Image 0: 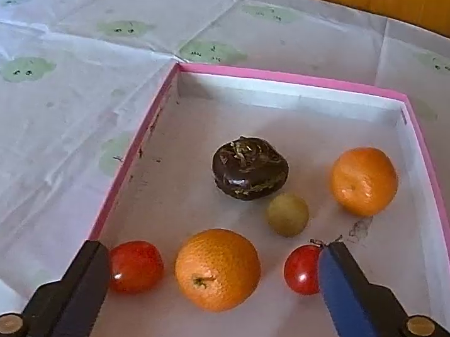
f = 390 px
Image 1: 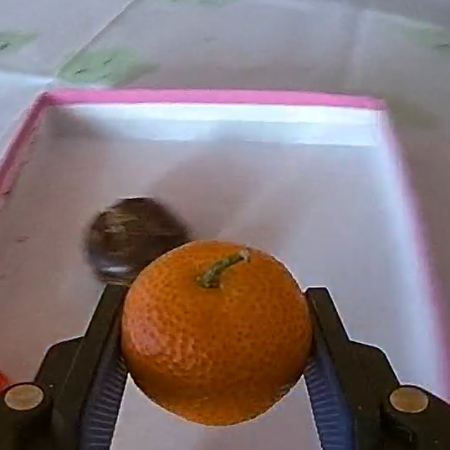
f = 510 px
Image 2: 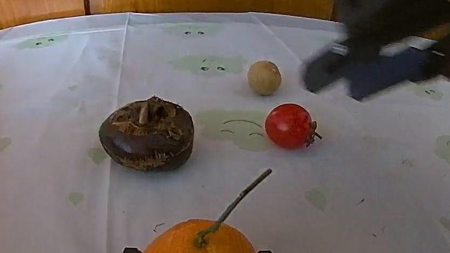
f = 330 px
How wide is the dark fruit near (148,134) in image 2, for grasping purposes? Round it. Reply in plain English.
About 2 inches across.
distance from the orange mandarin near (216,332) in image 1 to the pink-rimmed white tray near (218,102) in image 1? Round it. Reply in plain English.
About 8 inches.
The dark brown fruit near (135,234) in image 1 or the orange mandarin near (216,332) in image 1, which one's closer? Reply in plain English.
The orange mandarin is closest.
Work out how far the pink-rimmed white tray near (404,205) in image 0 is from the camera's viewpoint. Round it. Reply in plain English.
Looks like 9 inches.
